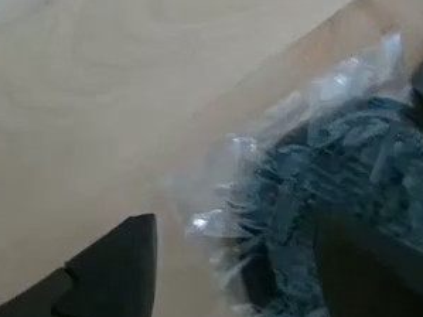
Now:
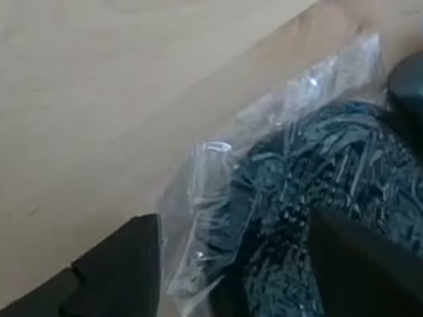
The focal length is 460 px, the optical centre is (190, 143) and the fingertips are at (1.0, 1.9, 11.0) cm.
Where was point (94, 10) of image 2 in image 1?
[144, 24]
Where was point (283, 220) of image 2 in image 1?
[307, 205]
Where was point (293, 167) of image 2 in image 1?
[317, 158]
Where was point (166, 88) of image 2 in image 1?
[202, 89]
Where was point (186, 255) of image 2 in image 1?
[220, 233]
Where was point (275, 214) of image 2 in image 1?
[300, 200]
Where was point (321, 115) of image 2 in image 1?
[345, 110]
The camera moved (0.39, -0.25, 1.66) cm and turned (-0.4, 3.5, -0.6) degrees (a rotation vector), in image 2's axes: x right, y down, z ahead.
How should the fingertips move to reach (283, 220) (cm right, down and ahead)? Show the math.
Same point in image 1: (307, 205)
Lens distortion: small
With the camera's turn undone = (307, 205) rotated by (0.4, -3.5, 0.6) degrees = (277, 202)
Shift in y = 202 - 220 = -18 px
Pixels from centre = 202 - 143 = 59 px
Depth = (focal length * move down - pixels from centre * move ahead) / shift = (460 * (-0.25) - 59 * 1.66) / (-18) = (-115 - 97.94) / (-18) = -212.94 / (-18) = 11.8 cm
Right of the camera = (x - centre x) * depth / focal length = (283 - 190) * 11.8 / 460 = 2.4 cm
Down from the camera = (y - centre y) * depth / focal length = (220 - 143) * 11.8 / 460 = 2.0 cm
From the fingertips = (right, down, depth) - fingertips = (2.4, 2.0, 11.8) - (1.0, 1.9, 11.0) = (1.4, 0.1, 0.8) cm
Between the fingers? maybe
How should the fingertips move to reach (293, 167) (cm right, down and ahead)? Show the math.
Same point in image 1: (317, 158)
Lens distortion: small
With the camera's turn undone = (317, 158) rotated by (0.4, -3.5, 0.6) degrees = (287, 156)
Shift in y = 156 - 167 = -11 px
Pixels from centre = 156 - 143 = 13 px
Depth = (focal length * move down - pixels from centre * move ahead) / shift = (460 * (-0.25) - 13 * 1.66) / (-11) = (-115 - 21.58) / (-11) = -136.58 / (-11) = 12.4 cm
Right of the camera = (x - centre x) * depth / focal length = (293 - 190) * 12.4 / 460 = 2.8 cm
Down from the camera = (y - centre y) * depth / focal length = (167 - 143) * 12.4 / 460 = 0.6 cm
From the fingertips = (right, down, depth) - fingertips = (2.8, 0.6, 12.4) - (1.0, 1.9, 11.0) = (1.8, -1.3, 1.4) cm
Between the fingers? no
